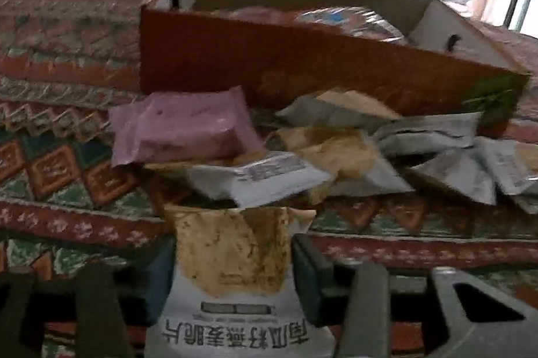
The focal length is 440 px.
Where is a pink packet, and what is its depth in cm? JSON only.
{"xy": [168, 126], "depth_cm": 25.6}
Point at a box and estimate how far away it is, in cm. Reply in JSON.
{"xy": [191, 50], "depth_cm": 30.1}
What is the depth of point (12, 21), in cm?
41.8
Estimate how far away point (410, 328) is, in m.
0.178
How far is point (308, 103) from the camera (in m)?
0.280
